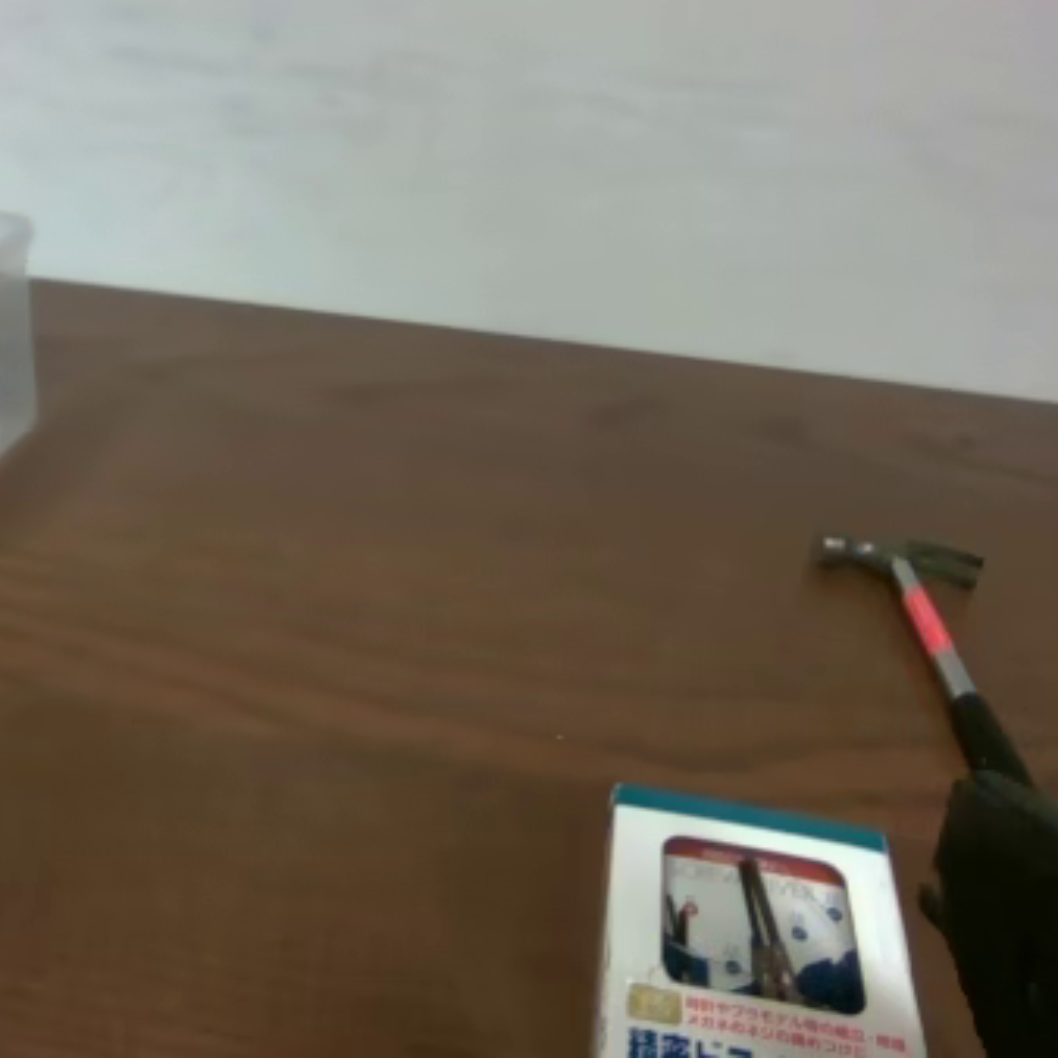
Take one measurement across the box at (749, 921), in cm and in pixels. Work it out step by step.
Real size ~ 7.7 cm
Edge pixels: (605, 921), (899, 921)
Apparent size = 899 - 605 = 294 px
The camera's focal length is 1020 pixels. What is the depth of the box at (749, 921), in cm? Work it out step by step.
Distance from the camera = focal length * real size / apparent size = 1020 * 7.7 / 294 = 26.7 cm
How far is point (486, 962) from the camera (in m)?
0.268
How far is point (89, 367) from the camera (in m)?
0.545
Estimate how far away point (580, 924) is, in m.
0.279
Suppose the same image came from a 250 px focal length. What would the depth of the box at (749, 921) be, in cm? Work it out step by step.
Distance from the camera = focal length * real size / apparent size = 250 * 7.7 / 294 = 6.5 cm
